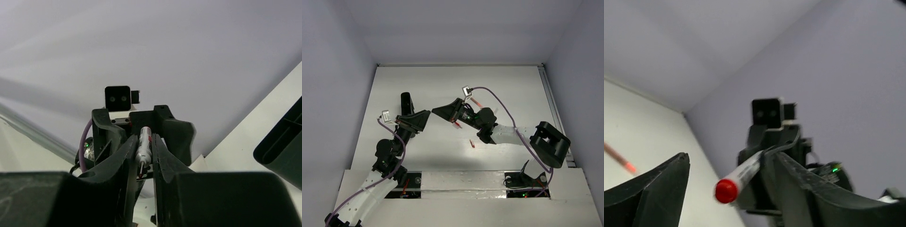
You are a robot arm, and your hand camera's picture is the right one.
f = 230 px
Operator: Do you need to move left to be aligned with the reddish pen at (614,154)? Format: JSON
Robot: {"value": true}
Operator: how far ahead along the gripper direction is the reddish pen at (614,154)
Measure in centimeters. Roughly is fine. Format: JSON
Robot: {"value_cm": 19}
